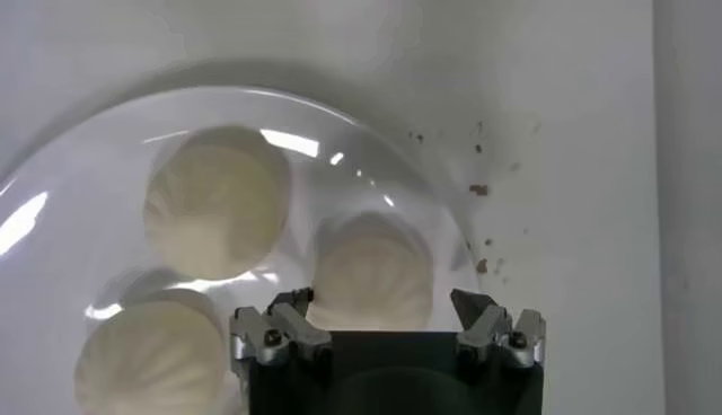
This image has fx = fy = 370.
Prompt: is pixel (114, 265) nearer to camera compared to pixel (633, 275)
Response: yes

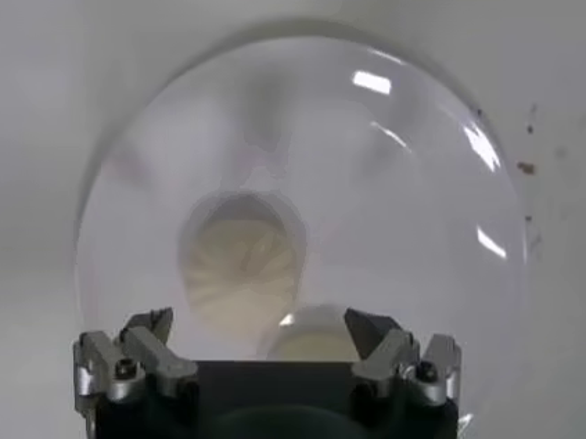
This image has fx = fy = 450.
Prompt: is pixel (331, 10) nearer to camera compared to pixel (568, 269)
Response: yes

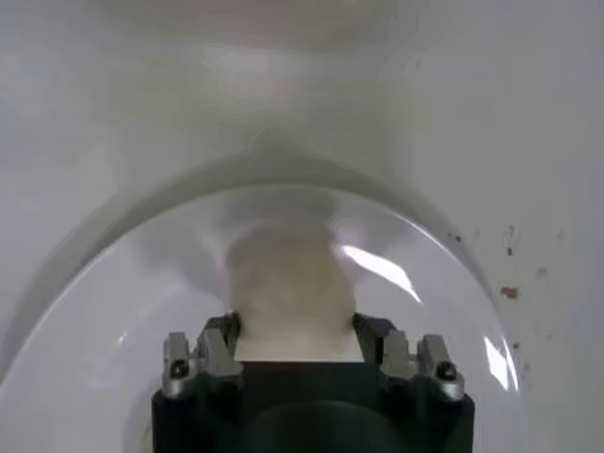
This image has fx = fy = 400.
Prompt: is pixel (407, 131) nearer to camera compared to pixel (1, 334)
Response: no

